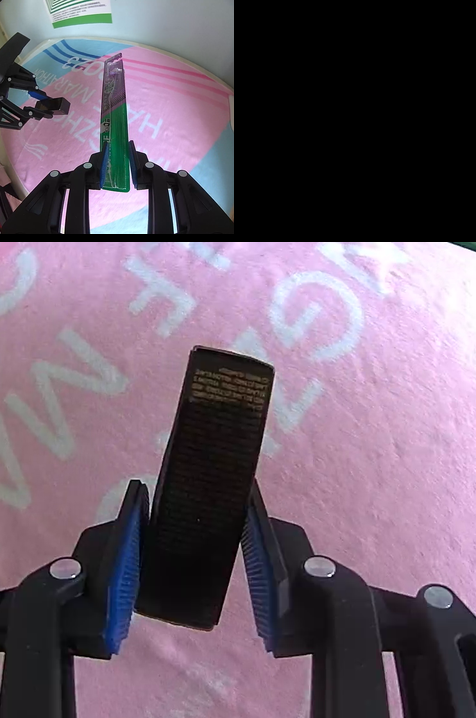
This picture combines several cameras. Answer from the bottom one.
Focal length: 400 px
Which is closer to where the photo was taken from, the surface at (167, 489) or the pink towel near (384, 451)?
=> surface at (167, 489)
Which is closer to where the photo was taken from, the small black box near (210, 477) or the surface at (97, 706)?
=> small black box near (210, 477)
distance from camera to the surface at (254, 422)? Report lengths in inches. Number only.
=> 4.1
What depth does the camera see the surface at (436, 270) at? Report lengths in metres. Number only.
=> 0.215
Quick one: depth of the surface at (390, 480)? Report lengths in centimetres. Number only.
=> 20.8
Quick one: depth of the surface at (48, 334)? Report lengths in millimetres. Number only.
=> 204
